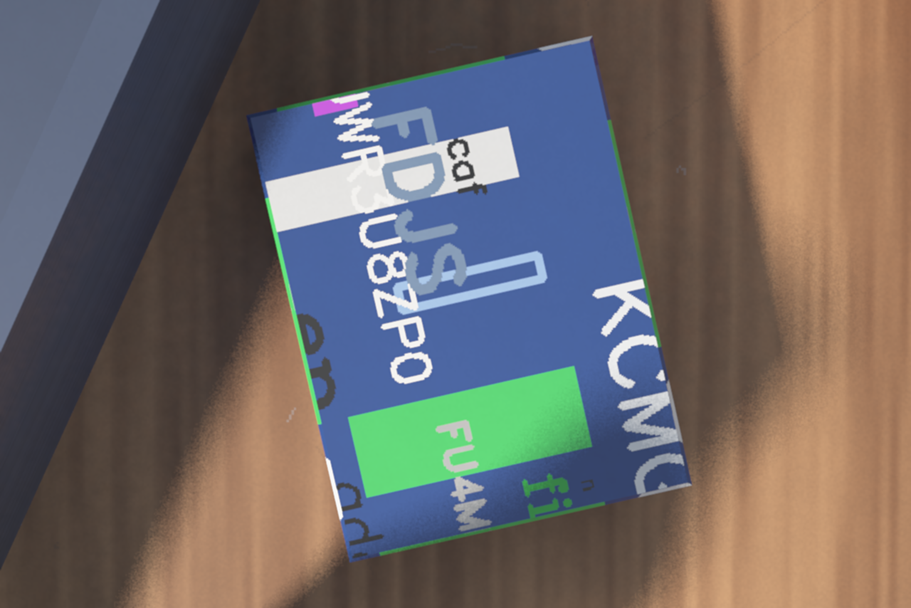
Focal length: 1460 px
**Question:** Please tell me the depth of the box seen at (x=470, y=299) as seen from the camera. Report lengths in centimeters. Digits only.
**Answer:** 28.0

**Question:** distance from camera to pixel (x=876, y=237)? Report lengths in centimeters. Digits only.
**Answer:** 30.7

**Question:** Compute the norm of the vector from pixel (x=623, y=122) to the box seen at (x=470, y=299). Report lengths in centimeters. Digits only.
**Answer:** 5.6

**Question:** Give me the depth of pixel (x=40, y=496). Report lengths in centimeters. Digits only.
**Answer:** 30.9

**Question:** How far is pixel (x=623, y=122) from where the picture was taken? Report lengths in centimeters. Digits only.
**Answer:** 30.6

**Question:** Distance of pixel (x=507, y=282) from camera < 47 cm? Return a boolean.
**Answer:** True

**Question:** How far do you reckon pixel (x=339, y=418) is from pixel (x=514, y=241)? Report lengths in centimeters. Digits only.
**Answer:** 4.8

